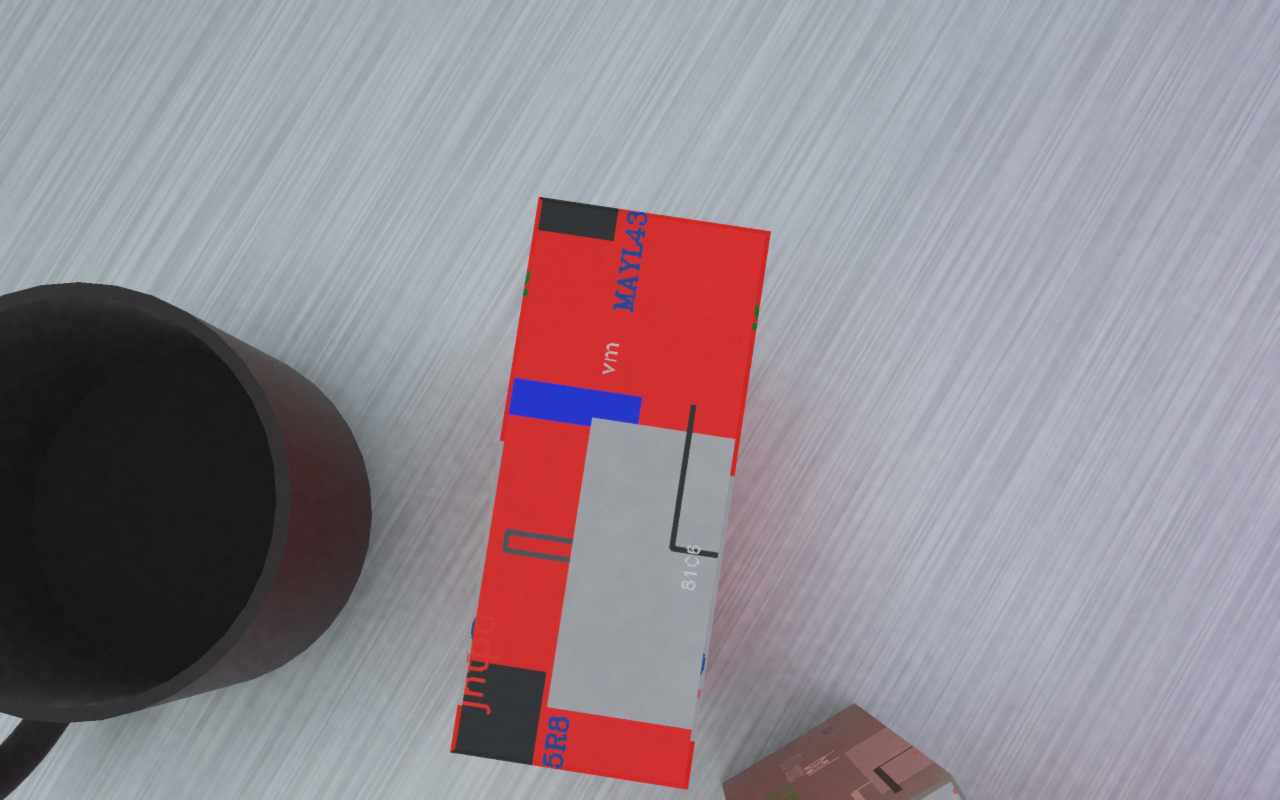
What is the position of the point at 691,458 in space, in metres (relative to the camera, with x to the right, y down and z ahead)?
(0.008, 0.009, 0.307)

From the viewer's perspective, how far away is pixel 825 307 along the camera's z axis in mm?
489

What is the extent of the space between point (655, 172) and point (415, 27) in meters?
0.07

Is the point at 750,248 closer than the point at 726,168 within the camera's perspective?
Yes

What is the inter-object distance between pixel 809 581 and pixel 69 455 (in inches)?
7.56

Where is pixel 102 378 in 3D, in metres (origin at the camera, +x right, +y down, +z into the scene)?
(-0.137, -0.005, 0.482)

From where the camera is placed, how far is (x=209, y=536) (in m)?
0.48

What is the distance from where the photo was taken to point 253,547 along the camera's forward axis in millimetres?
482

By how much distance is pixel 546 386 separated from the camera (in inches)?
12.14

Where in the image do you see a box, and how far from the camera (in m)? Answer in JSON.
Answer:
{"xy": [611, 493], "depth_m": 0.307}

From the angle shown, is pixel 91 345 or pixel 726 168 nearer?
pixel 91 345

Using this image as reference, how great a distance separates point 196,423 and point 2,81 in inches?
4.15

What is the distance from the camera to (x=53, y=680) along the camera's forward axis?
419mm

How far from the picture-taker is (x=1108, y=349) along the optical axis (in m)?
0.49

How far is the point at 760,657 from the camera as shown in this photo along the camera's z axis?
482 mm

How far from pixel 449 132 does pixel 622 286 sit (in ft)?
0.65

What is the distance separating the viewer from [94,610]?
0.48 m
